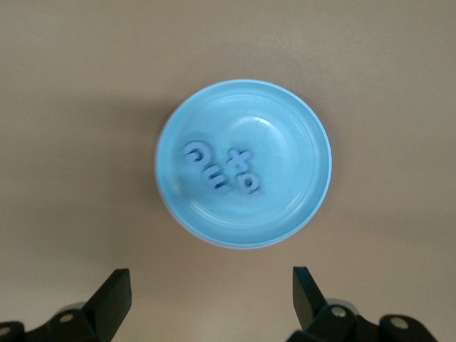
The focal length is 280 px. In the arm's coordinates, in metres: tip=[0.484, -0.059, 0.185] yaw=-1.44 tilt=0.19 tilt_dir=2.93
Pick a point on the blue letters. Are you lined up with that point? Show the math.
Blue letters: at (216, 172)
Where the gripper would land: (228, 178)
Error right in the picture ≈ -0.015 m
Error up in the picture ≈ 0.007 m
Picture right, in the arm's axes = (cos(yaw), sin(yaw)) = (cos(-1.44), sin(-1.44)) = (0.130, -0.991)
Picture up, in the arm's axes = (-sin(yaw), cos(yaw)) = (0.991, 0.130)
Move = error right × picture right + error up × picture up = -0.015 × (0.130, -0.991) + 0.007 × (0.991, 0.130) = (0.005, 0.016) m
Target = tip + move = (0.484, -0.059) + (0.005, 0.016) = (0.489, -0.043) m
Distance to move = √(0.005² + 0.016²) = 0.017 m
Lined up (within 0.02 m)? 0.017 < 0.02, so yes
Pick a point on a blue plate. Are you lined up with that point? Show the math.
Blue plate: at (313, 206)
Where the gripper would land: (228, 178)
Error right in the picture ≈ 0.100 m
Error up in the picture ≈ -0.028 m
Picture right, in the arm's axes = (cos(yaw), sin(yaw)) = (cos(-1.44), sin(-1.44)) = (0.130, -0.991)
Picture up, in the arm's axes = (-sin(yaw), cos(yaw)) = (0.991, 0.130)
Move = error right × picture right + error up × picture up = 0.100 × (0.130, -0.991) + (-0.028) × (0.991, 0.130) = (-0.015, -0.103) m
Target = tip + move = (0.484, -0.059) + (-0.015, -0.103) = (0.469, -0.162) m
Distance to move = √((-0.015)² + (-0.103)²) = 0.104 m
Lined up (within 0.02 m)? 0.104 ≥ 0.02, so no
